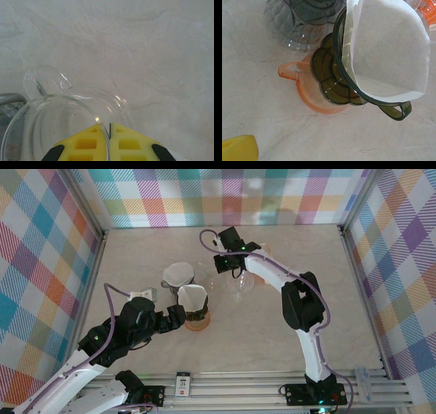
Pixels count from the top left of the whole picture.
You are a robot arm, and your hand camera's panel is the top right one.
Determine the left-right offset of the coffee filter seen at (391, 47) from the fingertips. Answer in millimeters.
Right by 43 millimeters
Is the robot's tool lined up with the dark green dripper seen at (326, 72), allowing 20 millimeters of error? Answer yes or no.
No
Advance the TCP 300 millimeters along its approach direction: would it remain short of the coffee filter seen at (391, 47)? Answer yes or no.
No
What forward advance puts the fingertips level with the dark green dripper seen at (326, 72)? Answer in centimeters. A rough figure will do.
Roughly 14 centimeters
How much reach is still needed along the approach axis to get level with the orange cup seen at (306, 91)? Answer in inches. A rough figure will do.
Roughly 7 inches
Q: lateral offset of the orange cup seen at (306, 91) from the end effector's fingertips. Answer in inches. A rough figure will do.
Left by 3 inches
